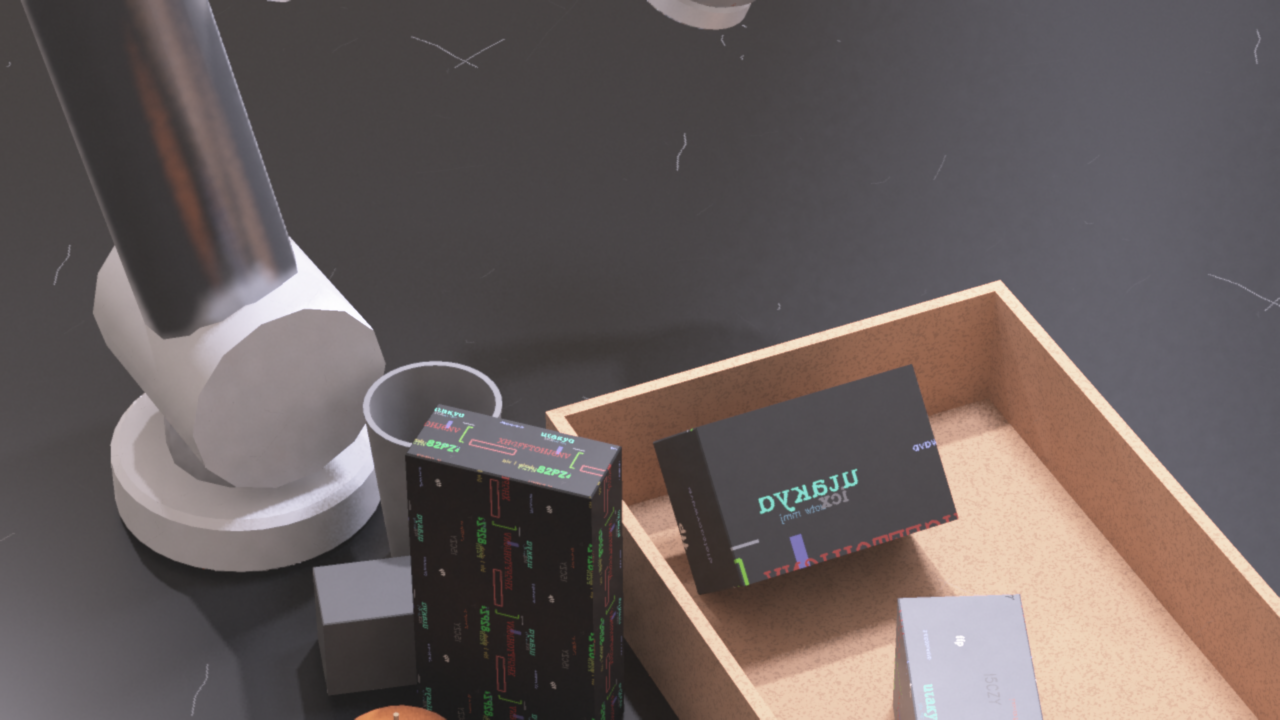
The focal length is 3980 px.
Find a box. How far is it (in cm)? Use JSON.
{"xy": [515, 570], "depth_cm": 184.8}
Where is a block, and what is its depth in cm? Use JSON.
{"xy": [366, 624], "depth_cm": 192.3}
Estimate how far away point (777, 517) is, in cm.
194.5
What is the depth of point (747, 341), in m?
2.167
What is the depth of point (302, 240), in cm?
224.1
